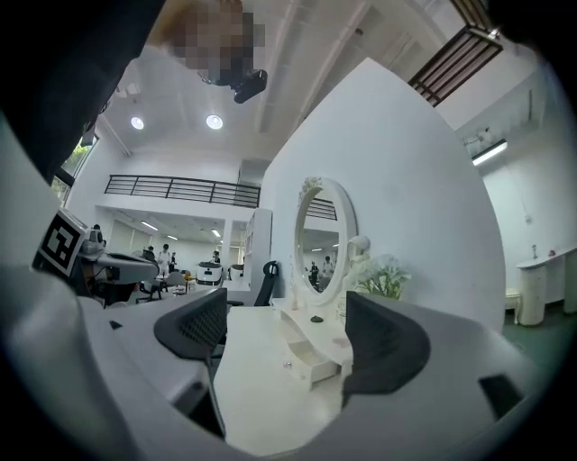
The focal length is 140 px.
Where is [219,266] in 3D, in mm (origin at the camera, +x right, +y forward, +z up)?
(-1630, 2976, -946)

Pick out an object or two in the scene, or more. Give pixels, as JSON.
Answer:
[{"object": "drawer", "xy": [308, 365]}]

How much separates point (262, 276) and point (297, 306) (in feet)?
3.71

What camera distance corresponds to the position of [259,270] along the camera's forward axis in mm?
1744

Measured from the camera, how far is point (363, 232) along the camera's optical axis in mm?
452

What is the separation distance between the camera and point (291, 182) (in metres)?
1.32

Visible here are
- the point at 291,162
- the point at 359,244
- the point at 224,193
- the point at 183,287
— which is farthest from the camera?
the point at 224,193

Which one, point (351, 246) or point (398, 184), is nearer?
point (398, 184)

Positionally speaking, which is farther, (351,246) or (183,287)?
(183,287)

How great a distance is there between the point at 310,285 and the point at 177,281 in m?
2.94

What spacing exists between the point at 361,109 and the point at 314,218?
640 mm

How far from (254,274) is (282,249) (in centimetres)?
65.9

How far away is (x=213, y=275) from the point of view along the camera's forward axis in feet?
9.14

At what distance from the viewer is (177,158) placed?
400.3 cm

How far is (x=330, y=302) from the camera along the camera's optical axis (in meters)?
0.51

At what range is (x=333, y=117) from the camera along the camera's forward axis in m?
0.69

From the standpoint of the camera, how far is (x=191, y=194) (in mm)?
3579

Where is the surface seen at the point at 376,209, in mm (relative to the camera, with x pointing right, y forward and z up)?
(297, 409, 61)
